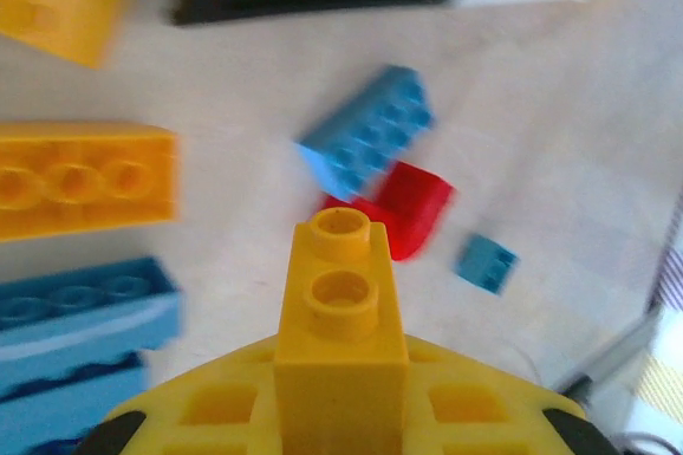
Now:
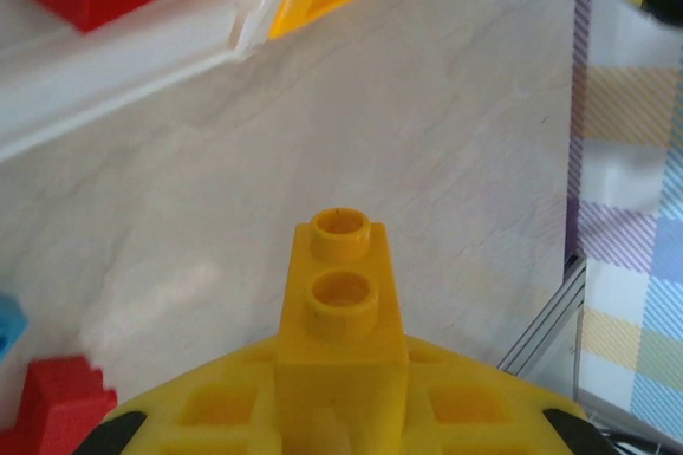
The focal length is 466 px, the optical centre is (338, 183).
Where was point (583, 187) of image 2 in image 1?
[679, 236]
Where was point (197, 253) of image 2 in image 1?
[482, 134]
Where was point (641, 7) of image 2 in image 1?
out of view
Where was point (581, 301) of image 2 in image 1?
[646, 345]
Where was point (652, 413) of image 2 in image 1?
out of view
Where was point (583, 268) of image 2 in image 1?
[657, 314]
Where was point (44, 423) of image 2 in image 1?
[426, 184]
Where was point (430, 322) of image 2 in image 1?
[560, 285]
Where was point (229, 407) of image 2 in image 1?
on the gripper
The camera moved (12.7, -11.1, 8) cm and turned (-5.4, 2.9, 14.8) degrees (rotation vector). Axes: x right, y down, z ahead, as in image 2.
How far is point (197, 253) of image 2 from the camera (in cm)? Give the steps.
Same point in image 1: (482, 134)
Lens distortion: small
Corrected for the turn = (482, 134) rotated by (5.4, -2.9, -14.8) degrees = (436, 58)
Parallax in x = 436 - 197 = 239 px
Pixels from centre = 436 - 338 = 98 px
Depth = (focal length * move right - pixels from centre * move ahead) / parallax = (466 * 12.7 - 98 * 8) / 239 = (5918.2 - 784) / 239 = 5134.2 / 239 = 21.5 cm
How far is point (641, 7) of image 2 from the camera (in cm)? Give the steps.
Same point in image 1: out of view, so can't triangulate
Depth by eye ~ 21.3 cm
